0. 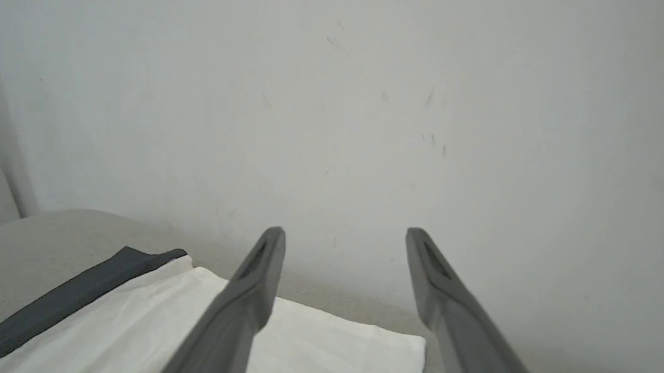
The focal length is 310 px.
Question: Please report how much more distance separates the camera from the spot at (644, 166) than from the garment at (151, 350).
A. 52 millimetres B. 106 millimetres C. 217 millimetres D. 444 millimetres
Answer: A

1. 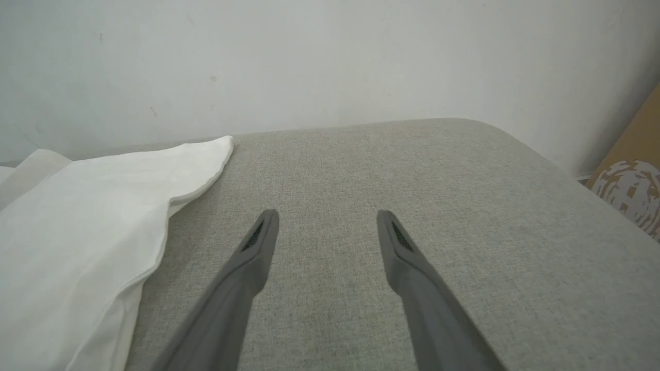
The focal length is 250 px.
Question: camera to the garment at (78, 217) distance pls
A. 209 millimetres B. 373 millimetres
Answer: A

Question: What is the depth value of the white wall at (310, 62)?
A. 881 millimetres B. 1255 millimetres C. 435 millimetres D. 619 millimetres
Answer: C

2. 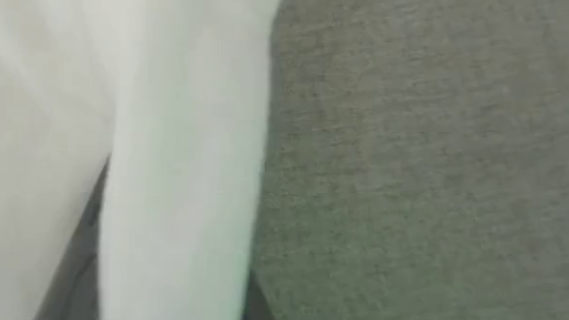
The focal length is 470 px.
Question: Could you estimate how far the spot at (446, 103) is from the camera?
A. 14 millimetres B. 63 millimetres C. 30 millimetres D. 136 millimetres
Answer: D

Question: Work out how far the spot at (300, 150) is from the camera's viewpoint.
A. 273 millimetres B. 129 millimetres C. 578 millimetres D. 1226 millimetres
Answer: B

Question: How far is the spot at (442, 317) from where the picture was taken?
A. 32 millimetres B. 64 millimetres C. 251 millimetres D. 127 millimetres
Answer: D

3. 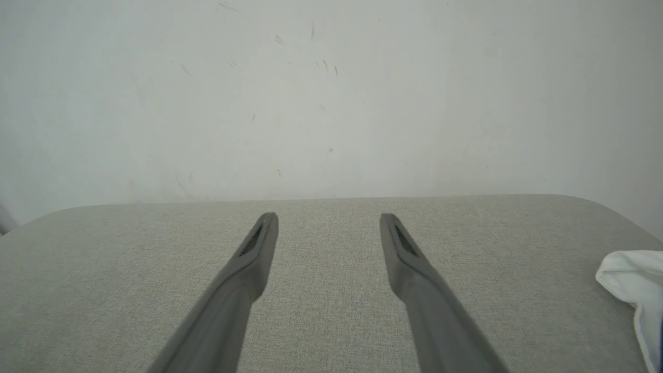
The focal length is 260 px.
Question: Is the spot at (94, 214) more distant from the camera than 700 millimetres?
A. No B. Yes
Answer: A

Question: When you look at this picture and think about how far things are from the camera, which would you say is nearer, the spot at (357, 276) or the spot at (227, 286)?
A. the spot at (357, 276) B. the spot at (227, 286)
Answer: B

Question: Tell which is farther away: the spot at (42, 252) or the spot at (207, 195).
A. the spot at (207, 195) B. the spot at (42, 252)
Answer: A

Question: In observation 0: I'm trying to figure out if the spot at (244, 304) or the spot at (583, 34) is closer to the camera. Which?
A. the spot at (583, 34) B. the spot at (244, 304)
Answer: B

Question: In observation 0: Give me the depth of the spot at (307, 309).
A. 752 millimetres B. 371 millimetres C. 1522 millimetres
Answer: B

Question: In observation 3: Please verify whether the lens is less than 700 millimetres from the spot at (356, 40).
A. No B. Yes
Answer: B

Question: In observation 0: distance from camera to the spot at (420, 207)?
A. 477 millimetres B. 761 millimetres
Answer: A

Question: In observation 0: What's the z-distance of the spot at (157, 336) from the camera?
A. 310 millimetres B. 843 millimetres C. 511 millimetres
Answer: A

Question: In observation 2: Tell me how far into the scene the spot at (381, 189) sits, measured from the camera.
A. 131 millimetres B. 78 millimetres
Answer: A

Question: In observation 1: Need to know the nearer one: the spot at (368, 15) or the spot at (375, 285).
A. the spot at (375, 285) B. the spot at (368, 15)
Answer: A

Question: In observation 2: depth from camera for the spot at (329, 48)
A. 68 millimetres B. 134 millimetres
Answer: B

